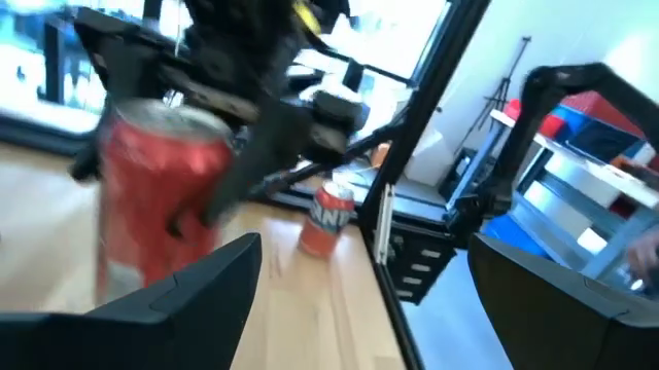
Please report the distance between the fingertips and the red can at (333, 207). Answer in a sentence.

The straight-line distance between the gripper tips and the red can at (333, 207) is 40.9 centimetres.

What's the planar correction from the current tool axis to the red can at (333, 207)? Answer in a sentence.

It's 1.0 centimetres left and 14.8 centimetres down in the gripper's frame.

